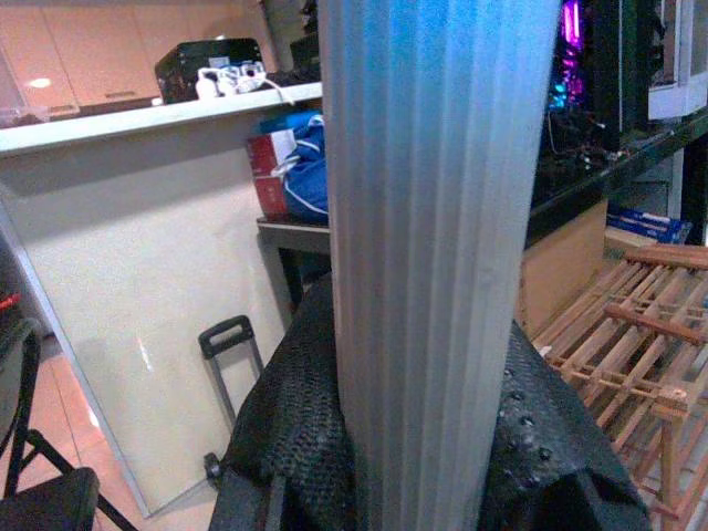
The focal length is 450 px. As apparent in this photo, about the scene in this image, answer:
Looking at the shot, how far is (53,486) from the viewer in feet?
2.749

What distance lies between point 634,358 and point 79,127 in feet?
3.510

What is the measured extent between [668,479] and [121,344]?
1124 millimetres

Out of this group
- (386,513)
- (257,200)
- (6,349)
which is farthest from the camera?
(257,200)

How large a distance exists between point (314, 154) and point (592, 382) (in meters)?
0.740

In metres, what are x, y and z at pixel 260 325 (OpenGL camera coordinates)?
(-0.288, -0.186, -1.324)

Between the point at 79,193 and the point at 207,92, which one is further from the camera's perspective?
the point at 207,92

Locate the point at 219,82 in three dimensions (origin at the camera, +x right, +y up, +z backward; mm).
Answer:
(-415, 537, -1341)

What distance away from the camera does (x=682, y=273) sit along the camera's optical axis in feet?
3.070

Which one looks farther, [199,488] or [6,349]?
[199,488]

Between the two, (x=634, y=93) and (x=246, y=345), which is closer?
(x=634, y=93)

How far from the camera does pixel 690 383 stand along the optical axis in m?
0.643

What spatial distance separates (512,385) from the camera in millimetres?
64

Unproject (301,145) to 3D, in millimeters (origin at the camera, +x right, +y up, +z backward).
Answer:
(-135, 276, -1067)

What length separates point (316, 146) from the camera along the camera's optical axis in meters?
1.065

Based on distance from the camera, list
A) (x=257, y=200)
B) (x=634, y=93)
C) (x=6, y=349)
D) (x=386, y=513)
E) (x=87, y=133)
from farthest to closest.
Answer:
(x=257, y=200)
(x=634, y=93)
(x=87, y=133)
(x=6, y=349)
(x=386, y=513)

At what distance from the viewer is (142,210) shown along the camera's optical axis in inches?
42.74

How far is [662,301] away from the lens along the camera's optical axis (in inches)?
33.73

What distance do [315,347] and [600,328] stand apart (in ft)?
2.874

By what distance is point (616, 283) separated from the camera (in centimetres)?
95.4

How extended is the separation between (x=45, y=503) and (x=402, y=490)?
3.321ft

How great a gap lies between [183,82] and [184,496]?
117.4 centimetres

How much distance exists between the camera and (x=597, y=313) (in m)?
0.858
